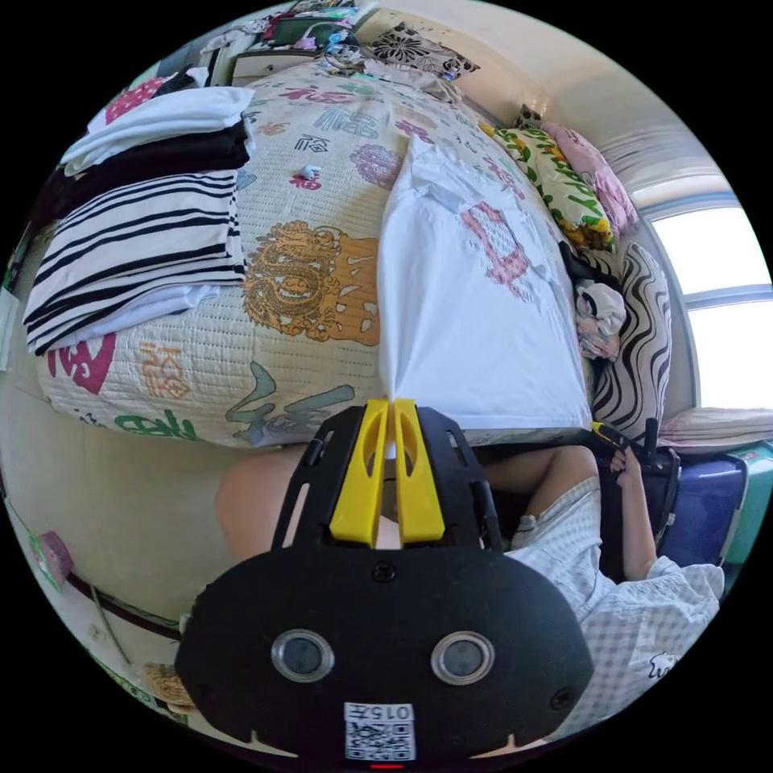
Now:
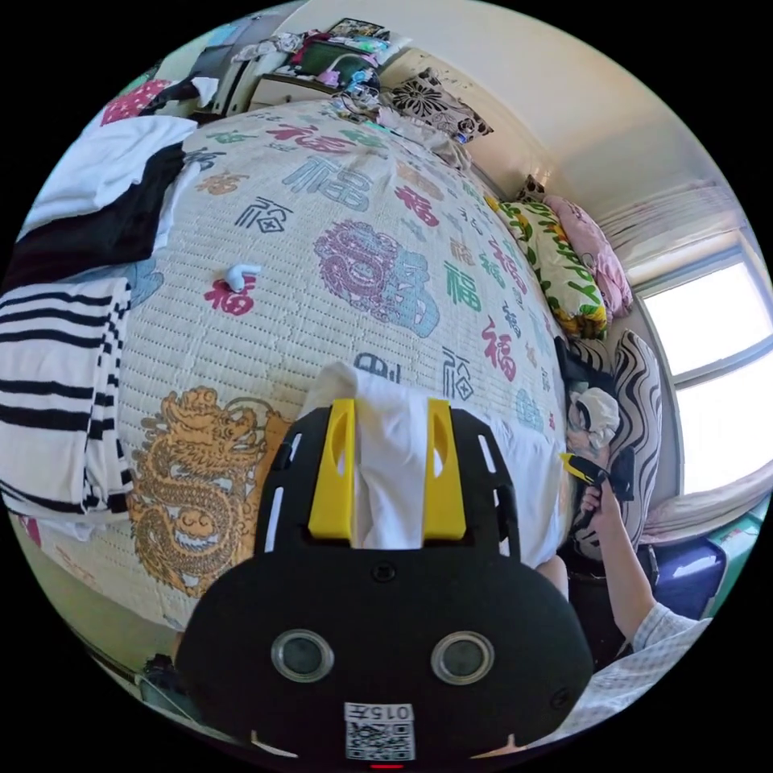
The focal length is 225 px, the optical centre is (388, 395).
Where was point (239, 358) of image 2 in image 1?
[318, 208]
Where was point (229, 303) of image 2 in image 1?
[306, 184]
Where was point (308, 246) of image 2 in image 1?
[346, 158]
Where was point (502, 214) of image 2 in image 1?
[498, 139]
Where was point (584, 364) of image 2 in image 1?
[591, 268]
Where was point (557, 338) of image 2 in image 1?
[562, 243]
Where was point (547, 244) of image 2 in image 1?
[546, 164]
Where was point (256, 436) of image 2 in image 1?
[333, 243]
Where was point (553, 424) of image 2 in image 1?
[559, 302]
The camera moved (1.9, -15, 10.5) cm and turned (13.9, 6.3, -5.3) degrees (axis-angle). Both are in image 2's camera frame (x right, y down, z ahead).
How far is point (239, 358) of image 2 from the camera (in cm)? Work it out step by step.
In image 1: (318, 208)
Lens distortion: too large to triangulate
Depth by eye ≈ 14.4 cm
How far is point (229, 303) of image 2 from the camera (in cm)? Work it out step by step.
In image 1: (306, 184)
Lens distortion: too large to triangulate
Depth by eye ≈ 14.3 cm
